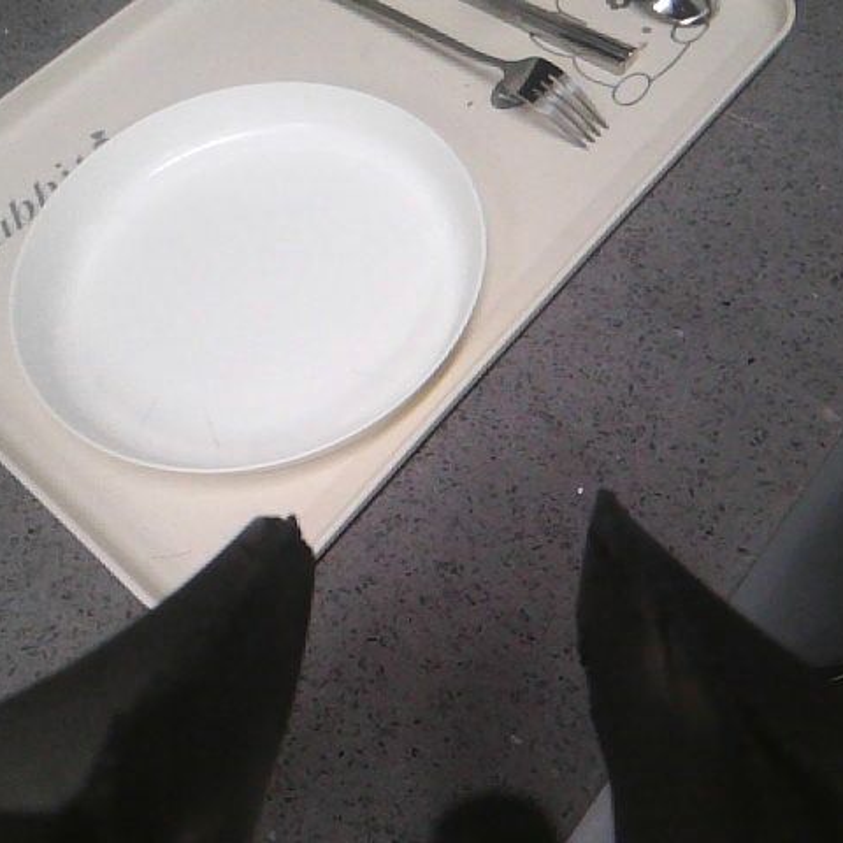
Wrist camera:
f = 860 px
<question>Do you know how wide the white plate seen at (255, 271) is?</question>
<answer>About 18.3 cm.</answer>
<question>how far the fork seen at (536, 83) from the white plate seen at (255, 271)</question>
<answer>About 14.8 cm.</answer>
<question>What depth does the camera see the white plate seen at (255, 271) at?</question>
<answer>About 35.1 cm.</answer>
